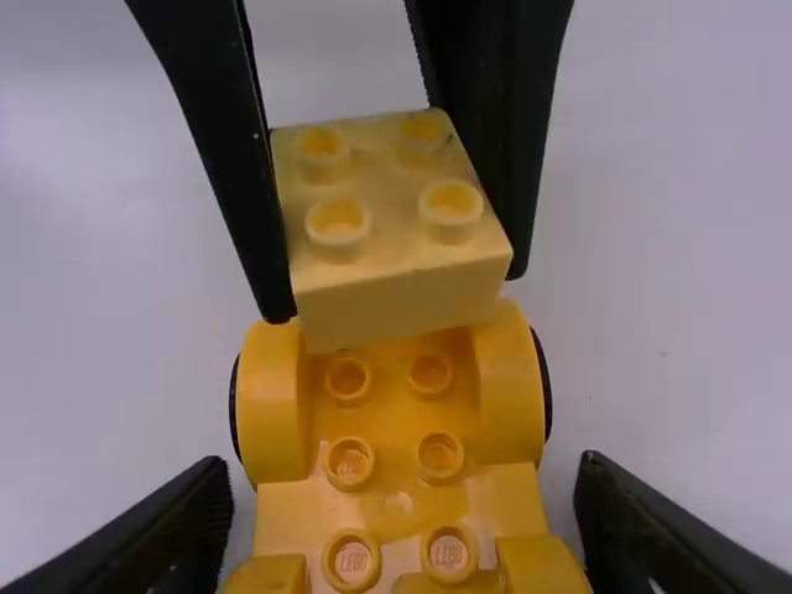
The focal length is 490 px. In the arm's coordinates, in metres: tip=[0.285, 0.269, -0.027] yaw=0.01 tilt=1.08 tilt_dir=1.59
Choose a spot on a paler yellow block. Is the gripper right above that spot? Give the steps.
Paler yellow block: at (400, 250)
Going straight down, the gripper lands at: (401, 480)
Gap right in the picture ≈ 0.002 m
Gap up in the picture ≈ 0.018 m
Picture right, in the arm's axes = (cos(yaw), sin(yaw)) = (cos(0.01), sin(0.01)) = (1.000, 0.010)
Picture up, in the arm's axes = (-sin(yaw), cos(yaw)) = (-0.010, 1.000)
Move = gap right · picture right + gap up · picture up = 0.002 · (1.000, 0.010) + 0.018 · (-0.010, 1.000) = (0.002, 0.018) m
Target = tip + move = (0.285, 0.269) + (0.002, 0.018) = (0.287, 0.287) m
Distance to move = √(0.002² + 0.018²) = 0.018 m
Lined up (within 0.02 m)? 0.018 < 0.02, so yes
